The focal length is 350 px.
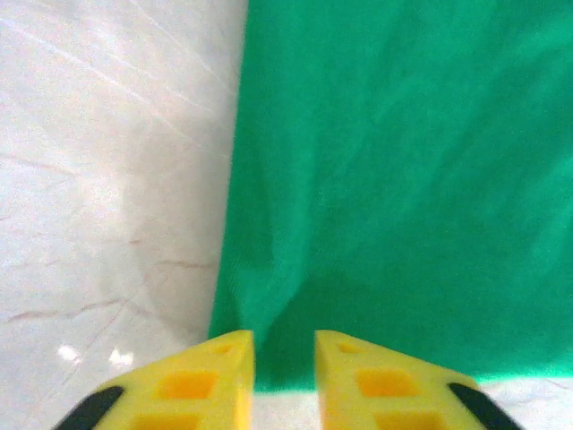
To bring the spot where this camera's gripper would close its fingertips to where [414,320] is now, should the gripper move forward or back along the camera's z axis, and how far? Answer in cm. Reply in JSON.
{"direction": "forward", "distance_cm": 2.1}

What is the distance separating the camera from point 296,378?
0.356 feet

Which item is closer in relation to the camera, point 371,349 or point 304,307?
point 371,349

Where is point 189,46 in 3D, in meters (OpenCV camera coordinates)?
(-0.024, -0.045, 0.093)

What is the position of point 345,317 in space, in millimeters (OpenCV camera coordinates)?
(20, 31, 109)

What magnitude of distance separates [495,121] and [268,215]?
0.079m

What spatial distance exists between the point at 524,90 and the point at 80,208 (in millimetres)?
138

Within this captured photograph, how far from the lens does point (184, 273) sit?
10.2 cm

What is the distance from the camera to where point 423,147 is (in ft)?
0.347

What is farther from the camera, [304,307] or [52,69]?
[304,307]

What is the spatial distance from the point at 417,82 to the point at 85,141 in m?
0.093

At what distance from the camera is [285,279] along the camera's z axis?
102mm

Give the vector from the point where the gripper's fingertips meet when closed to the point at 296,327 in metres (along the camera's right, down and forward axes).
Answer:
(0.004, -0.001, 0.014)

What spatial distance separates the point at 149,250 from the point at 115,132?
33 mm

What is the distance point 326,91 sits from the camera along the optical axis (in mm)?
96

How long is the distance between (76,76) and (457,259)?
0.402 ft

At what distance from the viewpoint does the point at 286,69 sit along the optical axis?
0.094m

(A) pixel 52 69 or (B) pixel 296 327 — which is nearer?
(A) pixel 52 69

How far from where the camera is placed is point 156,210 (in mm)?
97

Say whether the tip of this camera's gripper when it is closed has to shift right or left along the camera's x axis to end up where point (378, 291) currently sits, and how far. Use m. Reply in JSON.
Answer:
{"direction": "right", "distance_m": 0.030}

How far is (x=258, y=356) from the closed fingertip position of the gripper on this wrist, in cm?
1.6

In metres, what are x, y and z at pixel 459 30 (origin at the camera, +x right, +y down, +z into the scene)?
(0.053, -0.055, 0.102)

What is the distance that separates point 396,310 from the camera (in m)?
0.112

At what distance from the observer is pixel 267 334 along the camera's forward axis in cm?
10.4
